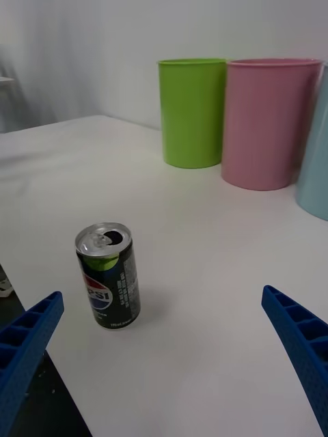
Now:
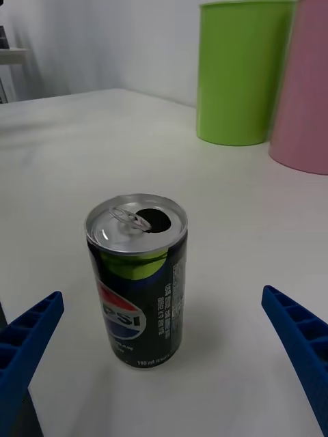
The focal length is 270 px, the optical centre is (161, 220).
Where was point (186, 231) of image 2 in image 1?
[131, 241]
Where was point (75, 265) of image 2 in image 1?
[69, 270]
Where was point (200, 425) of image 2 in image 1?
[148, 356]
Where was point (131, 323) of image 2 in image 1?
[103, 297]
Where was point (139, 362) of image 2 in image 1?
[111, 325]
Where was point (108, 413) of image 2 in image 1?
[94, 354]
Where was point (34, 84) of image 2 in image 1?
[20, 108]
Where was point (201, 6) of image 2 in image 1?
[158, 63]
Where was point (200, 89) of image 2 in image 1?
[163, 124]
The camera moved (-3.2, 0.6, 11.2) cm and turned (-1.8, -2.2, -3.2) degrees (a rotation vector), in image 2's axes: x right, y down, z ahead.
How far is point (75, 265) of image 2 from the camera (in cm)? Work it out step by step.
Match in image 1: (69, 270)
Lens distortion: small
Without the rotation = (69, 270) rotated by (1.8, 2.2, 3.2) degrees = (78, 256)
Parallax in y = 256 − 265 = -9 px, too small to triangulate
Estimated depth ≈ 25.4 cm
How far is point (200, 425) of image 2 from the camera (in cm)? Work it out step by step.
Match in image 1: (148, 356)
Lens distortion: too large to triangulate
Estimated depth ≈ 14.9 cm
